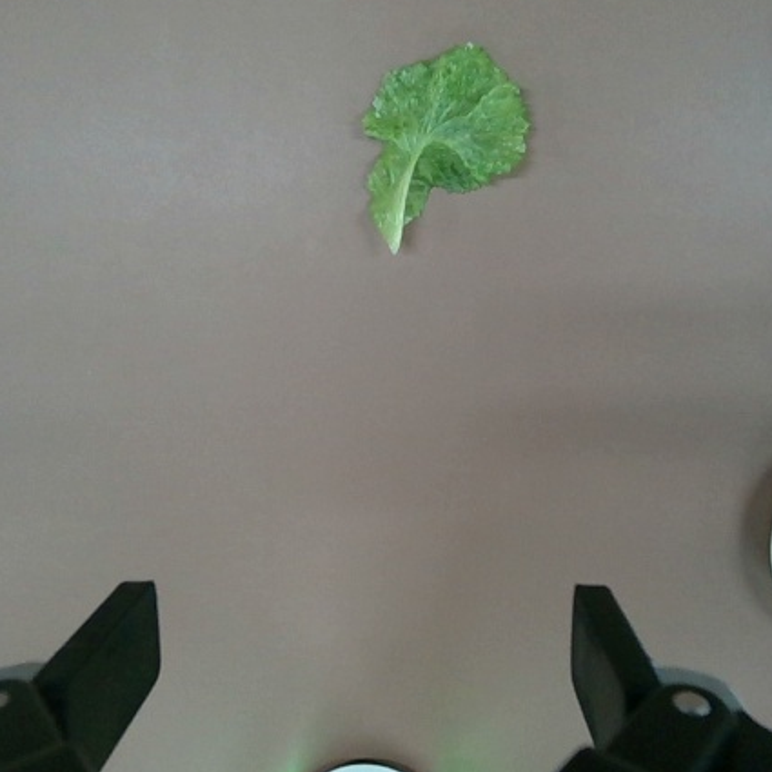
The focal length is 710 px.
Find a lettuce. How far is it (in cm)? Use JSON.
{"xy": [449, 115], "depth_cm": 56.5}
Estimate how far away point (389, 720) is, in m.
0.692
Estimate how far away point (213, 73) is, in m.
0.575
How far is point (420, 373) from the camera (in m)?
0.620
